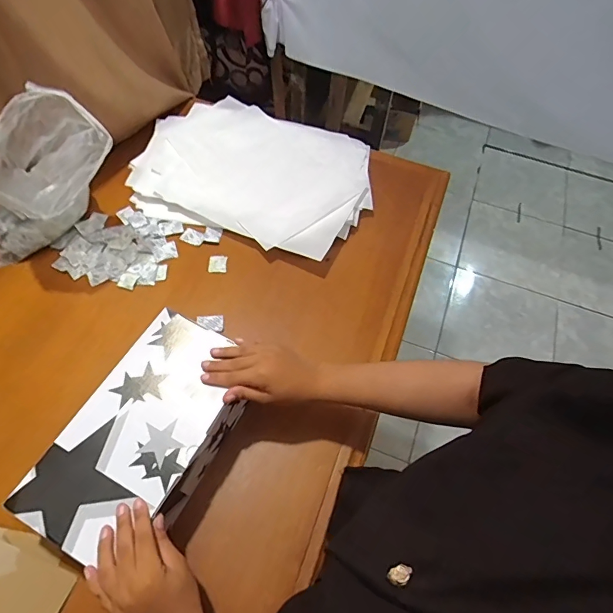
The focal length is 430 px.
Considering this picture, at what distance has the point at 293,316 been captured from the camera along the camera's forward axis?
71.4 cm

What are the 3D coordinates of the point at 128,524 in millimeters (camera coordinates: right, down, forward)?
(-183, 223, 437)

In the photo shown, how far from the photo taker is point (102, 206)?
77.3 cm

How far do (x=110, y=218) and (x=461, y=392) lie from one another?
65.0 centimetres

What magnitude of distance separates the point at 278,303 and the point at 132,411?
296mm

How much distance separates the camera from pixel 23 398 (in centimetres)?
60.5

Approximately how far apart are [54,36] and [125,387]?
1.687 ft

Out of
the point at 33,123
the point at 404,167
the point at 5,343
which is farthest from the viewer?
the point at 404,167

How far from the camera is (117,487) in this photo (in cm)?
46.2

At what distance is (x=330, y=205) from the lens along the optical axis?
2.447 feet

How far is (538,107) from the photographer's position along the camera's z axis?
35.85 inches

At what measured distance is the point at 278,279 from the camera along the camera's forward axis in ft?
2.38

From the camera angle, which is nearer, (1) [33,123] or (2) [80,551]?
(2) [80,551]

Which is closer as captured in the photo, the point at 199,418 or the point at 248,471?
the point at 199,418

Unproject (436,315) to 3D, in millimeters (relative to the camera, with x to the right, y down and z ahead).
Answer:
(461, 30, 1507)

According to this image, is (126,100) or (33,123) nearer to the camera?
(33,123)

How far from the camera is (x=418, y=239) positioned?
775 millimetres

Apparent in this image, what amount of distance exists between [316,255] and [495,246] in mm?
1194

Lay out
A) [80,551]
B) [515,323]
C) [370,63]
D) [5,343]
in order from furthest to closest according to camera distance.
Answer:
[515,323] > [370,63] > [5,343] > [80,551]

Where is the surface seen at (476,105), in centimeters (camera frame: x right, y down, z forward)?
(39.6, -46.8, 99.0)

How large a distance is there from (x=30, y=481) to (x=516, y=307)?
4.966 ft

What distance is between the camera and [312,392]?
0.51 m

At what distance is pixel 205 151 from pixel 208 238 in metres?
0.19
